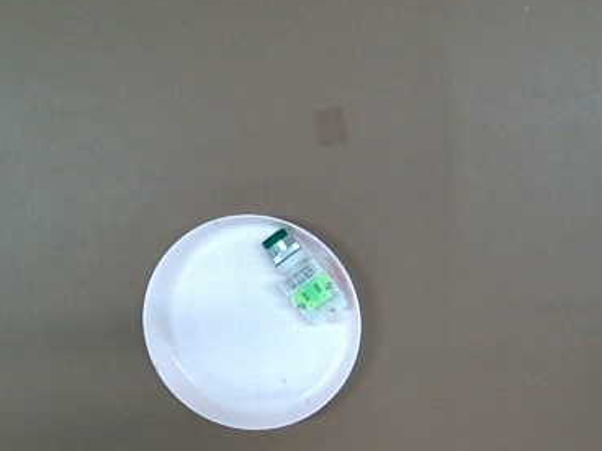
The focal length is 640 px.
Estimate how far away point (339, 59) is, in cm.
51.8
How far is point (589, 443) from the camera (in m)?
0.569
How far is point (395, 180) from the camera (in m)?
0.533
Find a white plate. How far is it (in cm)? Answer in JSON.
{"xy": [236, 352], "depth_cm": 55.9}
